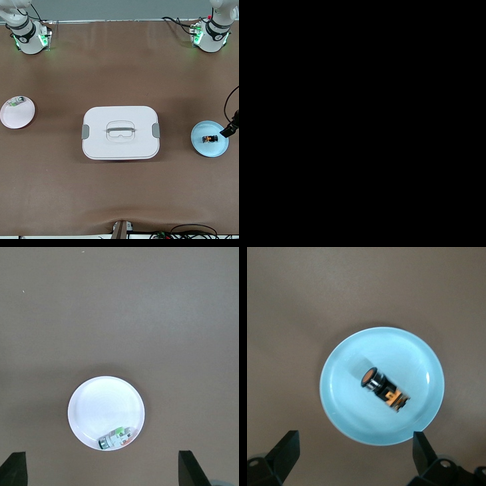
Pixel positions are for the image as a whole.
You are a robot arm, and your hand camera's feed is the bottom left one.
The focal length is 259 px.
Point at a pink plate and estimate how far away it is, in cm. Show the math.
Location: (101, 401)
Endpoints: (67, 413), (144, 413)
Apparent size = 144 - 67 = 77 px
True size ≈ 18.6 cm
Depth = focal length × true size / apparent size = 259 × 18.6 / 77 = 62.6 cm
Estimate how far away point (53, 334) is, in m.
0.615
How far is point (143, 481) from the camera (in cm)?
65.3
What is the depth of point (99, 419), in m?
0.631
